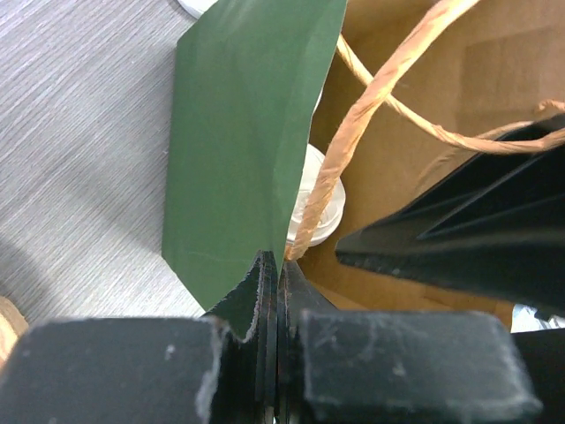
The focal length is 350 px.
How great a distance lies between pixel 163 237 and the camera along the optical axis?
1.110 feet

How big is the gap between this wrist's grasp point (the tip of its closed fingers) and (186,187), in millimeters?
143

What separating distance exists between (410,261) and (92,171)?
0.304m

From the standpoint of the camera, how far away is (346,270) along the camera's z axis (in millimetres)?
261

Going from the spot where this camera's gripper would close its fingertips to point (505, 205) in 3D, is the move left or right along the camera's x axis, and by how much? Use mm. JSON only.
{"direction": "right", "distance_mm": 67}

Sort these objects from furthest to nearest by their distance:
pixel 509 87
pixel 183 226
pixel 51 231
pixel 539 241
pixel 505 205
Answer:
pixel 51 231 → pixel 183 226 → pixel 509 87 → pixel 505 205 → pixel 539 241

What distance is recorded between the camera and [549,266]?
0.068m

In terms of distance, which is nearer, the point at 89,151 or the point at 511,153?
the point at 511,153

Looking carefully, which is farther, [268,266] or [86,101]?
[86,101]

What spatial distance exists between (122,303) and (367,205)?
254mm

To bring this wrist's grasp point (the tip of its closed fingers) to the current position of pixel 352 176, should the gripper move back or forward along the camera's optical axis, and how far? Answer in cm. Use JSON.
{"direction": "forward", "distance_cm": 11.5}

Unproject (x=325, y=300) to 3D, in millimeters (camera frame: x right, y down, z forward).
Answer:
(11, 22, 89)

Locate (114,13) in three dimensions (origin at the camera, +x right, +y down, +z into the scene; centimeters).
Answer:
(-15.1, -17.9, 30.6)

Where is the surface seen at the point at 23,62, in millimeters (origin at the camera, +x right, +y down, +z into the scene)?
(-214, -125, 282)

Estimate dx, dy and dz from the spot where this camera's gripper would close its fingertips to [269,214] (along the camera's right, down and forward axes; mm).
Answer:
(-2, -18, -14)

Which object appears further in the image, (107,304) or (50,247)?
(107,304)

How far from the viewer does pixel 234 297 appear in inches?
3.63

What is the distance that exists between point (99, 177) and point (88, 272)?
0.090 m

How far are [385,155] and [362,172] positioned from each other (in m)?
0.024

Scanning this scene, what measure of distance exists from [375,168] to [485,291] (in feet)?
0.553

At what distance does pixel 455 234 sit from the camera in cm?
9.8

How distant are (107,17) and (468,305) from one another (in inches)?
14.14

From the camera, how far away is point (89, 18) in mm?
299

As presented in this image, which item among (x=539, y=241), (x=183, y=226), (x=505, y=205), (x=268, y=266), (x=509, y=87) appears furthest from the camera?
(x=183, y=226)

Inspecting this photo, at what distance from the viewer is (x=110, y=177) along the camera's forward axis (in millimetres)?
321

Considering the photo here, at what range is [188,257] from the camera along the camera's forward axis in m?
0.252

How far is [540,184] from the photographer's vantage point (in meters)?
0.096
